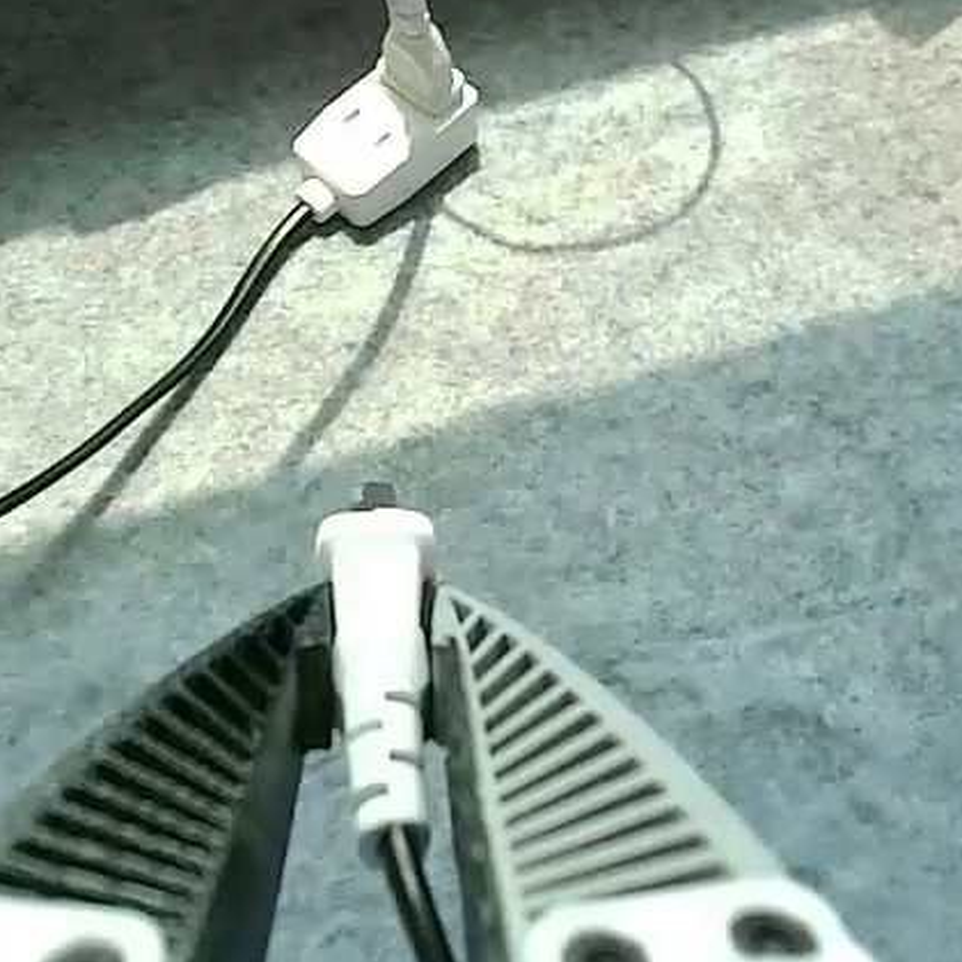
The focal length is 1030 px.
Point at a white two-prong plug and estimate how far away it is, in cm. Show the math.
Pixel: (404, 122)
Endpoints: (350, 88), (463, 152)
Apparent span = sqrt((463 - 350)^2 + (152 - 88)^2) = 130 px
Actual span: about 3.7 cm
Depth = focal length * actual span / apparent span = 1030 * 3.7 / 130 = 29.3 cm
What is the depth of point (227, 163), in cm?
30.6
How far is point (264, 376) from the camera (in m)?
0.273
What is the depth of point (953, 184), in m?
0.296
